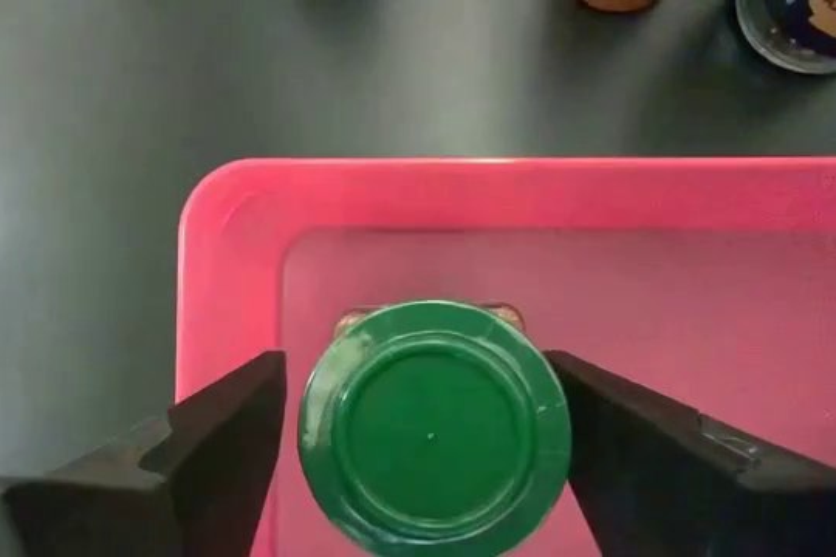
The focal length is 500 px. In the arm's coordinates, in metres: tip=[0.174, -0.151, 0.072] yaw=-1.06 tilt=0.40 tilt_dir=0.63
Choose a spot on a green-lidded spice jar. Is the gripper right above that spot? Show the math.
Green-lidded spice jar: at (431, 429)
Where the gripper would land: (416, 370)
Offset right in the image: about 0.002 m
Offset up in the image: about -0.005 m
Image right, in the arm's axes = (cos(yaw), sin(yaw)) = (cos(-1.06), sin(-1.06)) = (0.489, -0.872)
Image up, in the arm's axes = (-sin(yaw), cos(yaw)) = (0.872, 0.489)
Move = offset right * image right + offset up * image up = 0.002 * (0.489, -0.872) + (-0.005) * (0.872, 0.489) = (-0.003, -0.004) m
Target = tip + move = (0.174, -0.151) + (-0.003, -0.004) = (0.171, -0.155) m
Distance to move = sqrt((-0.003)^2 + (-0.004)^2) = 0.005 m
Lined up (within 0.02 m)? 0.005 < 0.02, so yes
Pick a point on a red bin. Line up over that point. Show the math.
Red bin: at (675, 218)
Where the gripper would land: (416, 370)
Offset right in the image: about 0.091 m
Offset up in the image: about 0.044 m
Image right, in the arm's axes = (cos(yaw), sin(yaw)) = (cos(-1.06), sin(-1.06)) = (0.489, -0.872)
Image up, in the arm's axes = (-sin(yaw), cos(yaw)) = (0.872, 0.489)
Move = offset right * image right + offset up * image up = 0.091 * (0.489, -0.872) + 0.044 * (0.872, 0.489) = (0.083, -0.058) m
Target = tip + move = (0.174, -0.151) + (0.083, -0.058) = (0.257, -0.209) m
Distance to move = sqrt(0.083^2 + (-0.058)^2) = 0.101 m
Lined up already (within 0.02 m)? 0.101 >= 0.02, so no
